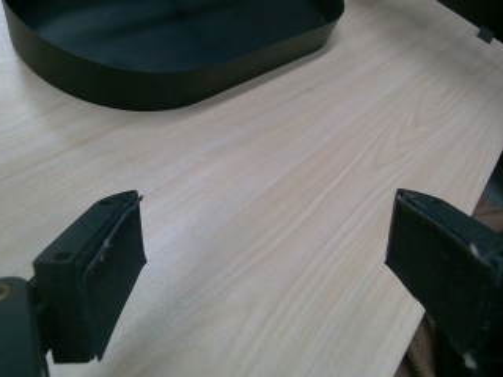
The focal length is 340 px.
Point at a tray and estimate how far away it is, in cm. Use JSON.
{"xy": [134, 54], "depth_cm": 23.5}
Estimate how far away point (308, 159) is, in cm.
22.8
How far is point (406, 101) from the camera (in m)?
0.308
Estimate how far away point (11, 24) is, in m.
0.188
